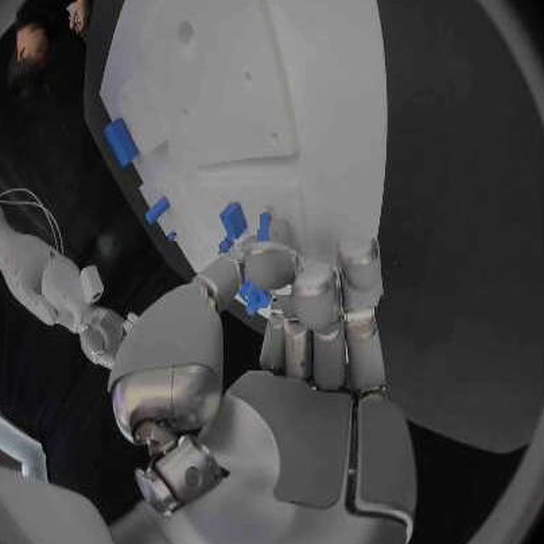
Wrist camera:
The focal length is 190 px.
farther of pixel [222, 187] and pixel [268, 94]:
pixel [222, 187]
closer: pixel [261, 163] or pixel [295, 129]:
pixel [295, 129]
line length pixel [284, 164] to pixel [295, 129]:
2.3 centimetres
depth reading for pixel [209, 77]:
8.9 centimetres
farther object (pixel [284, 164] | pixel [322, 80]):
pixel [284, 164]
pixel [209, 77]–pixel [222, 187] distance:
7.6 centimetres
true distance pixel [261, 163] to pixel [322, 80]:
6.5 centimetres
